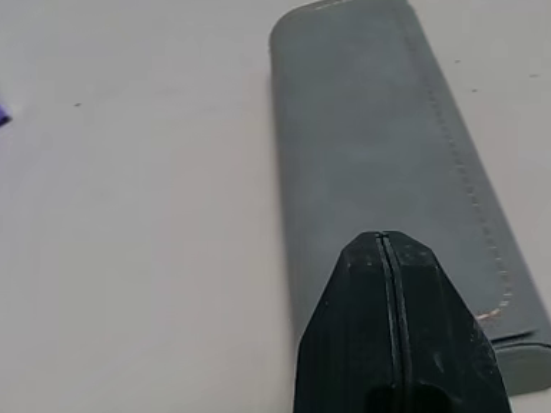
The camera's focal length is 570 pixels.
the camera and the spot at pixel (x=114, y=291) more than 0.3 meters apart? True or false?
False.
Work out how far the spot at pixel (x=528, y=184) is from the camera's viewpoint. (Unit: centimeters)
16.6
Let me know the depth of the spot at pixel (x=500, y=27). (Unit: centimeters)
22.6
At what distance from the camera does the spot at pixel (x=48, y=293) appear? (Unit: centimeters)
18.7
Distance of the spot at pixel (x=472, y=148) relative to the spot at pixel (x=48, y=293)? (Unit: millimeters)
138
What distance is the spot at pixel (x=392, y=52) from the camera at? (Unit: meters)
0.186
